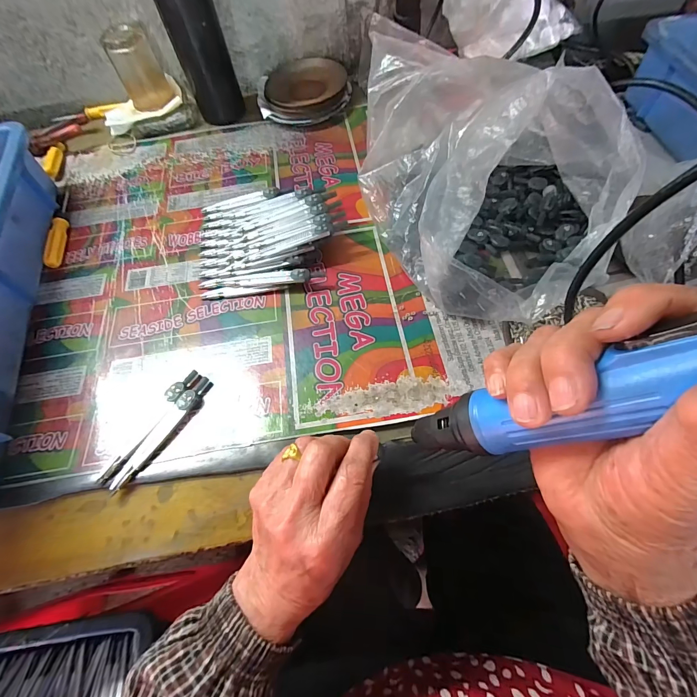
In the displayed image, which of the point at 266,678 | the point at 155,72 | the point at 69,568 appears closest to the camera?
the point at 266,678

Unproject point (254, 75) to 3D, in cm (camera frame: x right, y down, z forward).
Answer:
(-14.3, -41.3, 52.9)

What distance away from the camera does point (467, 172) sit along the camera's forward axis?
328 mm

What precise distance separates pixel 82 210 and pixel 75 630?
45.4 centimetres

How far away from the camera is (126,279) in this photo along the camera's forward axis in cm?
38.3

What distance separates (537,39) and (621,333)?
0.538 metres

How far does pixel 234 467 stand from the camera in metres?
0.279

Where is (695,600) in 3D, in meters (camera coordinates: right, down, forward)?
(0.151, 0.110, 0.152)

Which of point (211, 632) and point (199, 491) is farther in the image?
point (199, 491)

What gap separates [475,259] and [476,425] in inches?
9.05

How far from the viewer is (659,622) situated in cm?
15.9

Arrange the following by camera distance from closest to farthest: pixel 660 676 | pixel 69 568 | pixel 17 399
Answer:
pixel 660 676 → pixel 69 568 → pixel 17 399

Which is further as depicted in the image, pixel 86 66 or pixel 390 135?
pixel 86 66

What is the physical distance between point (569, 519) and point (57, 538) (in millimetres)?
345

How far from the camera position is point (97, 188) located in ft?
1.500

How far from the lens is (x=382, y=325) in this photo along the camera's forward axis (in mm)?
336

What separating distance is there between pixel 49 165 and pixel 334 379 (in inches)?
19.62

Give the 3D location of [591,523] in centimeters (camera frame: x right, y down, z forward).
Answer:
(10.8, 7.8, 15.5)

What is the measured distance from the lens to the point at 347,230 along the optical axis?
394 mm

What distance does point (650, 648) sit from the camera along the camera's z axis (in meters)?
0.168

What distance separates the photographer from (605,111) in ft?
0.927

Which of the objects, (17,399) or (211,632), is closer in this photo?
(211,632)

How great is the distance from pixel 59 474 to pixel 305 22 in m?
0.616
